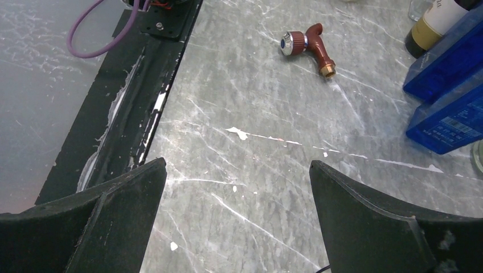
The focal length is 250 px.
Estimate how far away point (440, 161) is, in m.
0.37
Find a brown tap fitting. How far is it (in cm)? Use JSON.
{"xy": [297, 41], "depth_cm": 39.8}
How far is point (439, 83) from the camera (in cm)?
36.7
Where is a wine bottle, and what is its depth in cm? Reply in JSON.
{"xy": [445, 12], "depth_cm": 36.1}
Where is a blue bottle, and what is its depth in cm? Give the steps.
Position in the image: (445, 127)
Opposite edges: (441, 97), (469, 143)
Apparent size = √((469 − 441)² + (143 − 97)²) = 54 px
Real size ≈ 6.6 cm
Depth = focal length × real size / apparent size = 250 × 6.6 / 54 = 30.6 cm
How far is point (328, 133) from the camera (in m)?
0.38
